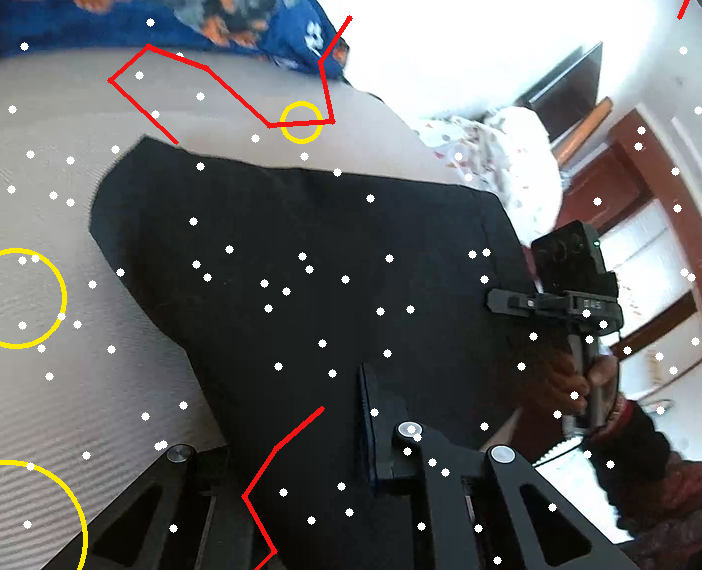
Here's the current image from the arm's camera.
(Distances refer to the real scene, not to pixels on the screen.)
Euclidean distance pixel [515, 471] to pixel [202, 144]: 9.9 in.
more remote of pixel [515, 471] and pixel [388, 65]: Pixel [388, 65].
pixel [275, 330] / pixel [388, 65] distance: 30.9 in.
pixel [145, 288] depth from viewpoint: 4.1 in.
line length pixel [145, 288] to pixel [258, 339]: 2.0 in.
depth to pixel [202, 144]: 7.5 in.
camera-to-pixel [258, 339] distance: 4.5 in.
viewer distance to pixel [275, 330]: 4.8 in.
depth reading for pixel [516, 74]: 34.1 in.
